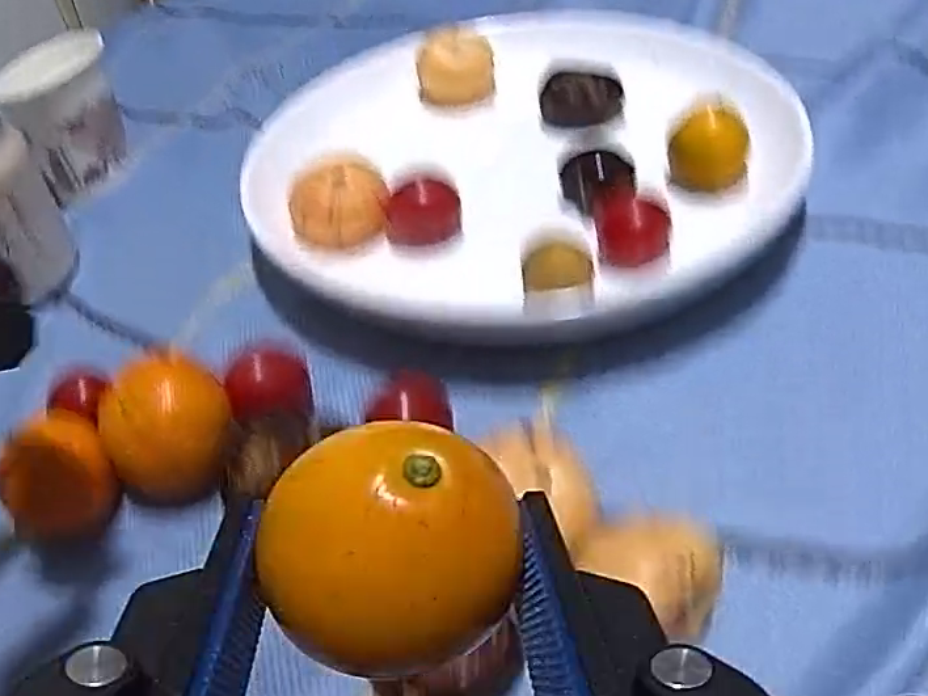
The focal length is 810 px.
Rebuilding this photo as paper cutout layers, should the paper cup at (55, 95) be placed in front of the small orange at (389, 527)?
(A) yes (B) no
B
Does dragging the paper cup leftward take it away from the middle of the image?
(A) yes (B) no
A
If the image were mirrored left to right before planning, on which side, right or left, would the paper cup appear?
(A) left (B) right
B
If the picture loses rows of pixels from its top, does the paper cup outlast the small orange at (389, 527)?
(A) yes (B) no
B
